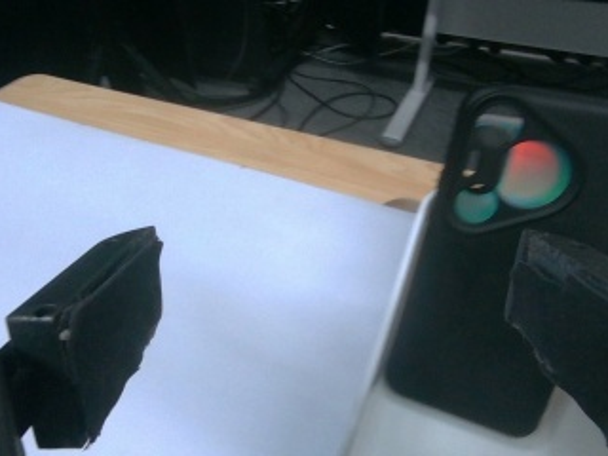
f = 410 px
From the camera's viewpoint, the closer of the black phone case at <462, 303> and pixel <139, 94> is the black phone case at <462, 303>.
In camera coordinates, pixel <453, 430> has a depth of 0.220 meters.
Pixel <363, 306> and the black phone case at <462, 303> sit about 0.085 meters from each other.
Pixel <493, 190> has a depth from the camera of 0.186 meters.
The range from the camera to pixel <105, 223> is 0.333 meters.
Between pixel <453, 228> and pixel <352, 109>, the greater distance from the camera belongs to pixel <352, 109>.
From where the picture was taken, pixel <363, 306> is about 0.276 meters away.
